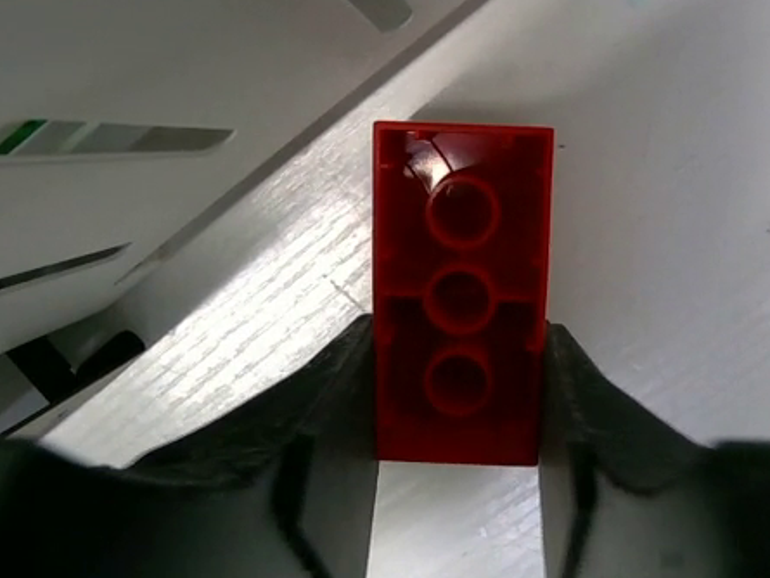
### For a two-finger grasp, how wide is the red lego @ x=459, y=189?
Looks like 3.2 cm.

